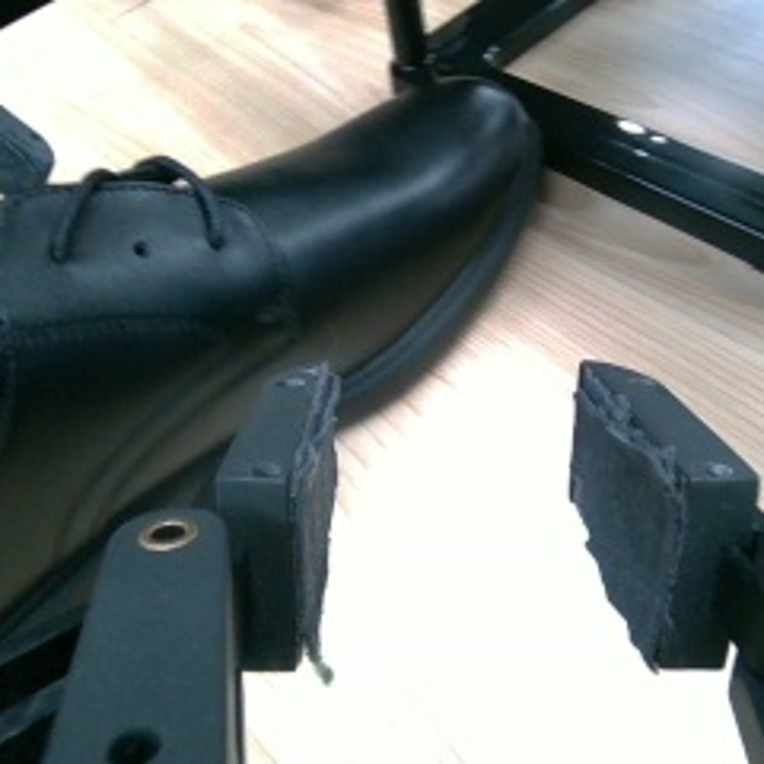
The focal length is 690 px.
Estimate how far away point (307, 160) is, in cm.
21.0
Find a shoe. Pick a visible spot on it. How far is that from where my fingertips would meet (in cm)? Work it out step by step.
Where the fingertips would meet: at (454, 421), depth ≈ 11.2 cm
Shoe: at (46, 358), depth ≈ 14.2 cm
Ahead = object depth − fingertip depth = 14.2 − 11.2 = 3.0 cm
Right of the fingertips ≈ -8.2 cm
Down from the fingertips ≈ -1.1 cm
Straight-line distance = √(ahead² + right² + down²) = √(3.0² + (-8.2)² + (-1.1)²) = 8.8 cm
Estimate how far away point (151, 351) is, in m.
0.16
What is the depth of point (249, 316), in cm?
17.3
